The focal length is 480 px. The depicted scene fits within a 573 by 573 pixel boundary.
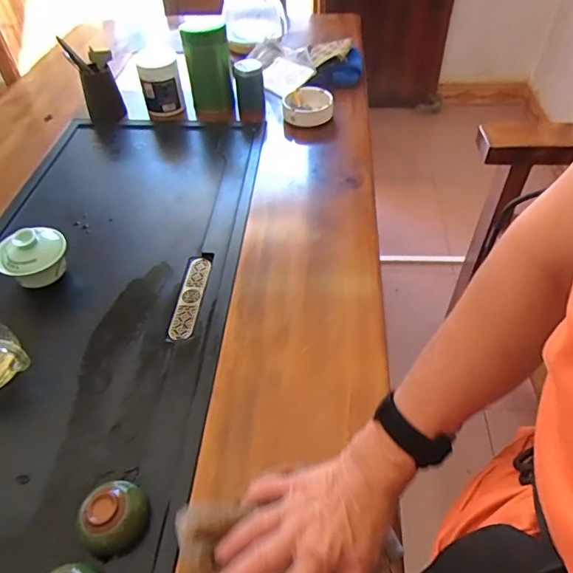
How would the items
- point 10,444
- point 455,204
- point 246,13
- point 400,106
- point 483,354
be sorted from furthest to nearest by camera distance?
point 400,106, point 455,204, point 246,13, point 10,444, point 483,354

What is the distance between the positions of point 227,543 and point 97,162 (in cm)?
71.3

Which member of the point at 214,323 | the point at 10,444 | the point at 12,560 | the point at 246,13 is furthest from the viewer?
the point at 246,13

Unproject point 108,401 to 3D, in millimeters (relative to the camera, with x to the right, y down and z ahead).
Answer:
(-207, 134, 554)

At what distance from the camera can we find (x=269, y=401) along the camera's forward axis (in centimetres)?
53.2

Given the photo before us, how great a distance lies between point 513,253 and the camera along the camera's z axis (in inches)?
12.04

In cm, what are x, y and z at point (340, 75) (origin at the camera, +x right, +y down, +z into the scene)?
(11.7, -46.3, 104.5)

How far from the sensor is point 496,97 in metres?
2.49

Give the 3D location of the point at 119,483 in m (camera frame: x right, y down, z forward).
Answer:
(-0.162, 0.190, 0.461)

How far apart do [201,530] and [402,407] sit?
0.689 ft

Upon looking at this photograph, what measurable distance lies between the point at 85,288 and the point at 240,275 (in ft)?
0.74

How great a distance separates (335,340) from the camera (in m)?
0.59

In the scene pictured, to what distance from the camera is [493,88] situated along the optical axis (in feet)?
8.12

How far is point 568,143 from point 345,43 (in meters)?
0.53

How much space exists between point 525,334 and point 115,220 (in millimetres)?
642

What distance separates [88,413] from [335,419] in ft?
0.92

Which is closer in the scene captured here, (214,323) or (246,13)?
(214,323)

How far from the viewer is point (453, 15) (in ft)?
7.58

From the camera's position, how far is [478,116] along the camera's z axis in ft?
8.20

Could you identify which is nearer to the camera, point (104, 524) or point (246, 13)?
point (104, 524)

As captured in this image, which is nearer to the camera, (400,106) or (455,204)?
(455,204)

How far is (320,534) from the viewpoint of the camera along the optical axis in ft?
1.26

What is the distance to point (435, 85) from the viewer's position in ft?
8.15
